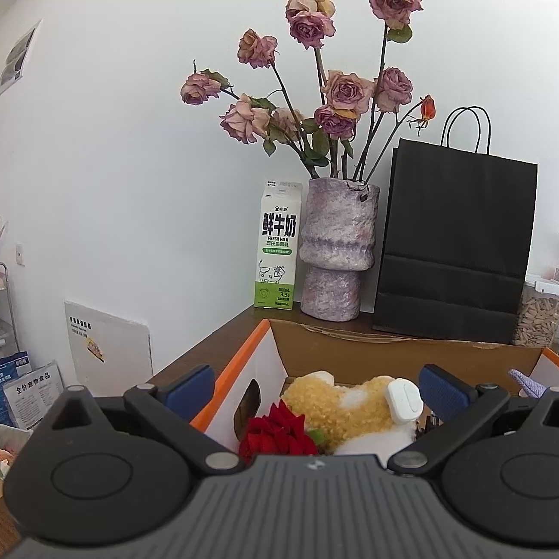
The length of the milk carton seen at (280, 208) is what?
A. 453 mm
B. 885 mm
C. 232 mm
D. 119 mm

C

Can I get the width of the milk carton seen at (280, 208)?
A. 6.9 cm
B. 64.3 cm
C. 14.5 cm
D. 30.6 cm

A

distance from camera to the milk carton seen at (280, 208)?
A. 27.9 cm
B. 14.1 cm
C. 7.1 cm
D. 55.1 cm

D

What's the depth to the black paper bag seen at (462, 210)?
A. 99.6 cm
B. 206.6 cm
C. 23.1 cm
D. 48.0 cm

D

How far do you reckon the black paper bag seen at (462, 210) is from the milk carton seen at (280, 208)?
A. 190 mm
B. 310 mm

B

